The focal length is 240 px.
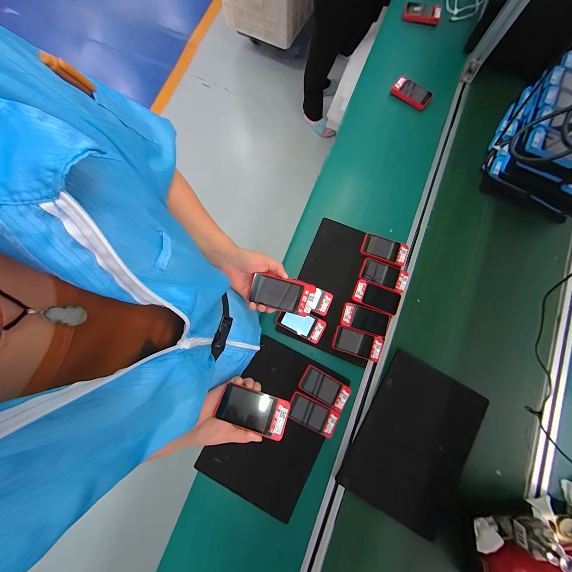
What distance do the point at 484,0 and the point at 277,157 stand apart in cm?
123.7

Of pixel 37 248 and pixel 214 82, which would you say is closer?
pixel 37 248

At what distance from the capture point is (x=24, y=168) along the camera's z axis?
136mm

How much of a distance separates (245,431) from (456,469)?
1.678 feet

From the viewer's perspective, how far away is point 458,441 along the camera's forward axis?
554mm

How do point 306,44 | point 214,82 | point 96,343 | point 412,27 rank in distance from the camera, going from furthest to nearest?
point 214,82
point 306,44
point 412,27
point 96,343

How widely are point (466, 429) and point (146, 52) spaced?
8.744ft

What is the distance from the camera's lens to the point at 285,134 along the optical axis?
5.617 ft

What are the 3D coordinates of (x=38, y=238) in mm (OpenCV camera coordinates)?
(-144, -28, 140)

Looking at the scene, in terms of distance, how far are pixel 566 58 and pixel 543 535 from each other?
3.724 ft

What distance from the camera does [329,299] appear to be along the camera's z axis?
62.3 centimetres

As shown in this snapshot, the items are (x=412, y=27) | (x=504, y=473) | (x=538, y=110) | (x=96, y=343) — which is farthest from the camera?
(x=412, y=27)

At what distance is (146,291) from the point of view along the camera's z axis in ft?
0.536

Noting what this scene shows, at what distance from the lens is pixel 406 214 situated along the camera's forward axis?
0.851m

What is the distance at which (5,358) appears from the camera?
0.157m

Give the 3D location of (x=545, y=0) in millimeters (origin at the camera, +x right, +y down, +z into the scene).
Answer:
(711, -784, 659)

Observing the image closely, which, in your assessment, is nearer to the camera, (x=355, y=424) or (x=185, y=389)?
(x=185, y=389)

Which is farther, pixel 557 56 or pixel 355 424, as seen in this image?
pixel 557 56

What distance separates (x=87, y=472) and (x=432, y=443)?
654 millimetres

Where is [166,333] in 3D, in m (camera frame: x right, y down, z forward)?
(-0.130, 0.052, 0.262)

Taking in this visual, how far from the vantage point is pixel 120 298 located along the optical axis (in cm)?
16.8

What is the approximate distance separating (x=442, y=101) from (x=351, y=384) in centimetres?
90.5

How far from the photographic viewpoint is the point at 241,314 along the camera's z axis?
0.438m
